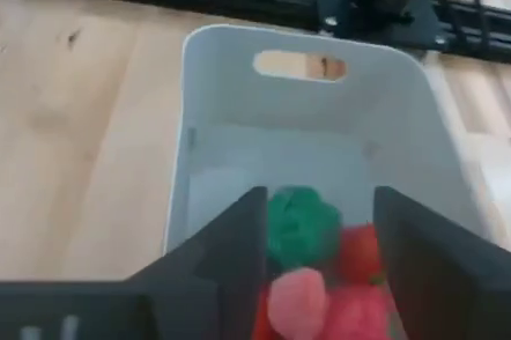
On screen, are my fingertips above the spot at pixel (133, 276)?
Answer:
Yes.
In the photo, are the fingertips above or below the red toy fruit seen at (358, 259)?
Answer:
The fingertips appear above the red toy fruit seen at (358, 259) in the photo.
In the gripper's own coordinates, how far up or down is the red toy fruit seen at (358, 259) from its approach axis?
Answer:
Go 74 mm down.
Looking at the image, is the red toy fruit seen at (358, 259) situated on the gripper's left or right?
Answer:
right
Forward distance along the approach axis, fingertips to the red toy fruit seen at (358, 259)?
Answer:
About 63 mm, forward only.
